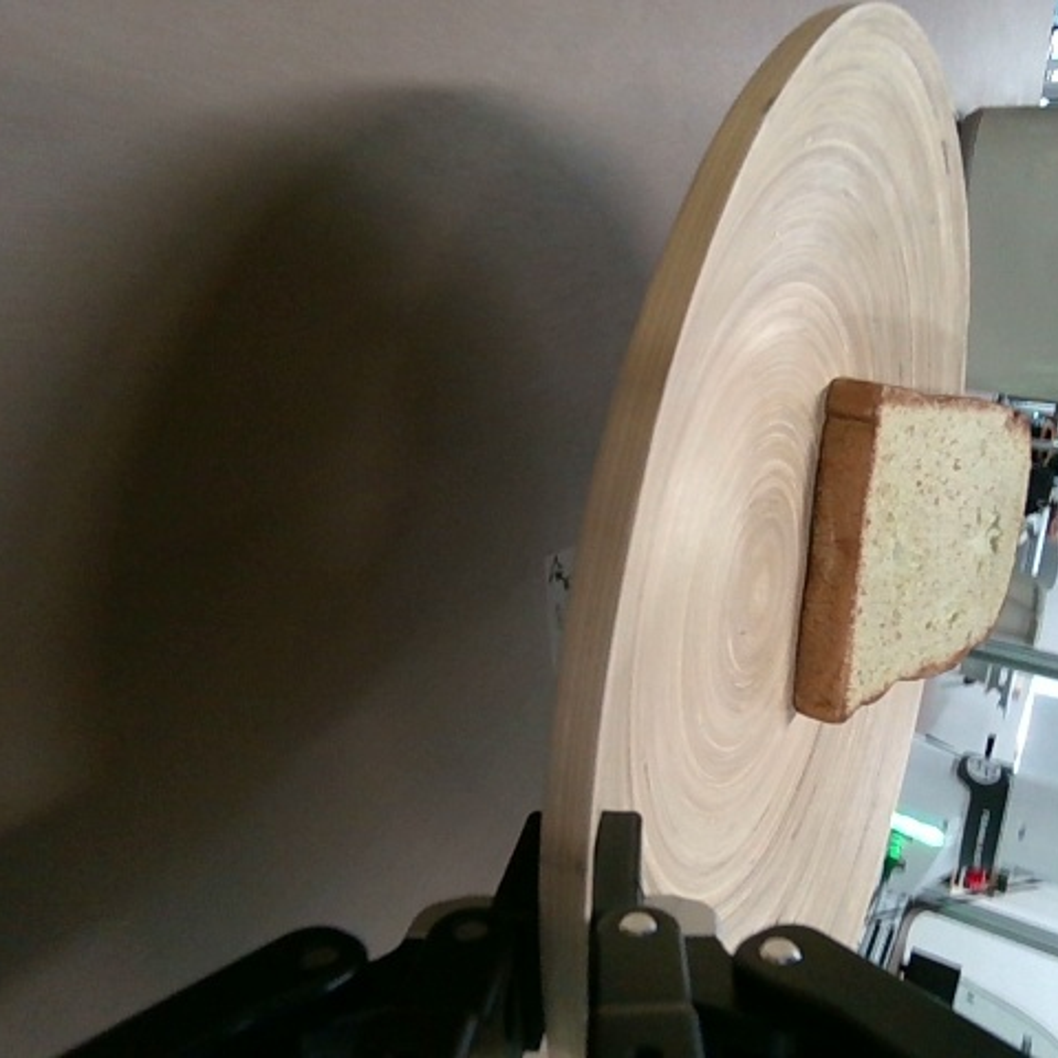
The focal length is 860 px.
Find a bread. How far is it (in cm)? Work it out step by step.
Location: (915, 543)
Opposite edges: (895, 681), (932, 395)
Size in pixels = sqrt((932 - 895)^2 + (681 - 395)^2) = 288 px
Actual size ≈ 10.3 cm
Distance = focal length * actual size / size in pixels = 860 * 10.3 / 288 = 30.8 cm
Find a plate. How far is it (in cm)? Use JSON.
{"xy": [717, 642], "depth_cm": 22.9}
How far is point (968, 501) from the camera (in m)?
0.321
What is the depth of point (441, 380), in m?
0.229
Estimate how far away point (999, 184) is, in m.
0.734
